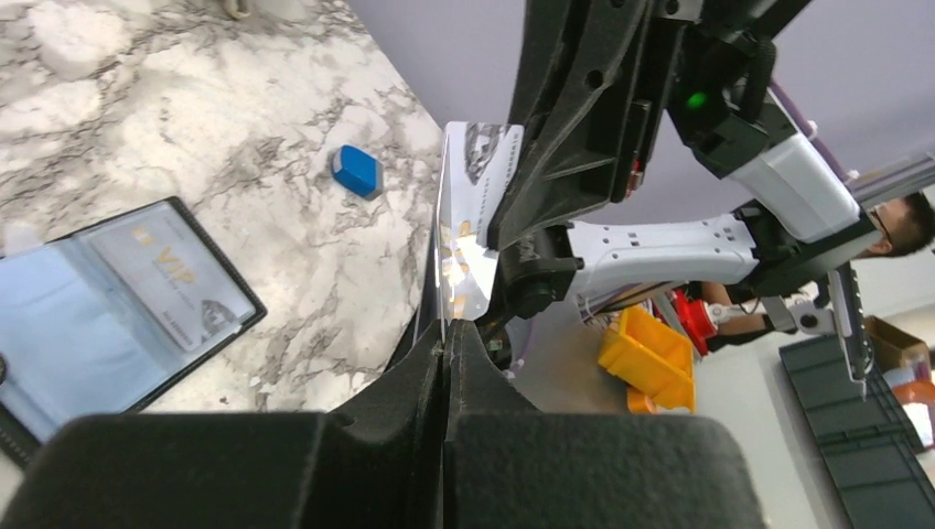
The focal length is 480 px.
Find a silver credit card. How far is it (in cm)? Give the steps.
Pixel: (147, 245)
Endpoints: (122, 217), (227, 333)
Size in the image = √((227 - 122)² + (333 - 217)²) = 156 px
Real size ≈ 9.5 cm
Depth = focal length · real size / size in the image = 480 · 9.5 / 156 = 29.2 cm
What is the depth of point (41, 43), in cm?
30.4
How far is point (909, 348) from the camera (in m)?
2.265
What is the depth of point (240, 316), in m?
0.325
